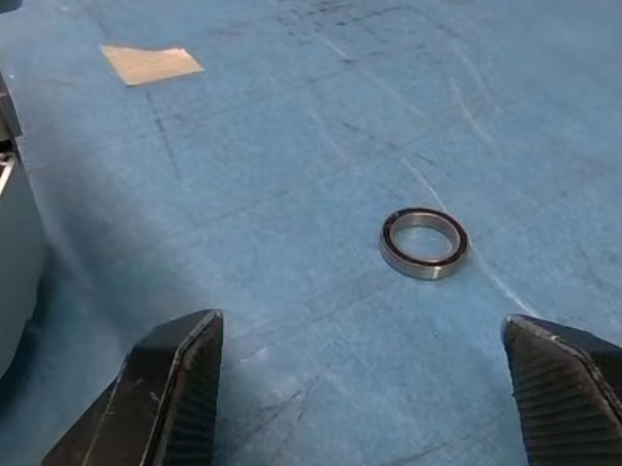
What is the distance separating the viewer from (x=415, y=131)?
18.4cm

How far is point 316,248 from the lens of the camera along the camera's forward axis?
0.478ft

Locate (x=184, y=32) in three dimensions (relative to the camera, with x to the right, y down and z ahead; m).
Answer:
(-0.044, -0.070, 0.219)

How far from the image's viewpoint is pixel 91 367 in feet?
0.387

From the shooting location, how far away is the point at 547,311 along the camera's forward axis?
0.137 meters

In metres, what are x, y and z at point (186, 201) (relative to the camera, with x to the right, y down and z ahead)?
(-0.031, -0.008, 0.154)

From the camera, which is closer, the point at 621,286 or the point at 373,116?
the point at 621,286

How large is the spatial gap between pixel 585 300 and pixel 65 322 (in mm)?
113

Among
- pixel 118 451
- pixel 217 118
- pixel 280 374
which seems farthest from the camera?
pixel 217 118

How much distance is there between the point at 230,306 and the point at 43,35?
0.139 meters

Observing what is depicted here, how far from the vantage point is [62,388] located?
0.375 ft

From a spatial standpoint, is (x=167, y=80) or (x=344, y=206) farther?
(x=167, y=80)

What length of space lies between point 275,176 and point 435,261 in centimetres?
4.9

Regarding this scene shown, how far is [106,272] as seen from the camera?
0.447 feet

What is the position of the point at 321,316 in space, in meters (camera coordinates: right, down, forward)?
(0.002, 0.018, 0.131)

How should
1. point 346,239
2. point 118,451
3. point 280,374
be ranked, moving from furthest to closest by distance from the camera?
point 346,239, point 280,374, point 118,451

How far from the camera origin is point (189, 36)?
21.6 centimetres

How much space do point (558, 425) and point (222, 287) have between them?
7.4cm

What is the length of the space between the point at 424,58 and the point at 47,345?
0.153m

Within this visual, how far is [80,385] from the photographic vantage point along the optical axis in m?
0.115

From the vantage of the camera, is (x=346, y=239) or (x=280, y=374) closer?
(x=280, y=374)

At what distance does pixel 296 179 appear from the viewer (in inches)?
6.44

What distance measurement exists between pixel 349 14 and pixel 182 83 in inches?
2.97
